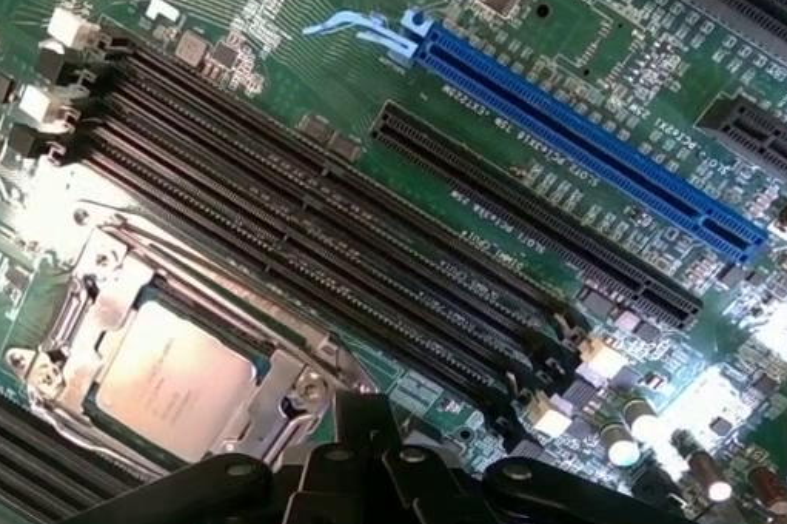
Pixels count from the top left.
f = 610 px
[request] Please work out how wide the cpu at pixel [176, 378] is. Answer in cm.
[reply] 4 centimetres wide.
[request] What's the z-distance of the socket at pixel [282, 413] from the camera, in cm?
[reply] 18 centimetres.
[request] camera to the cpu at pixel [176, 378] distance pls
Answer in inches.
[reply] About 7 inches.
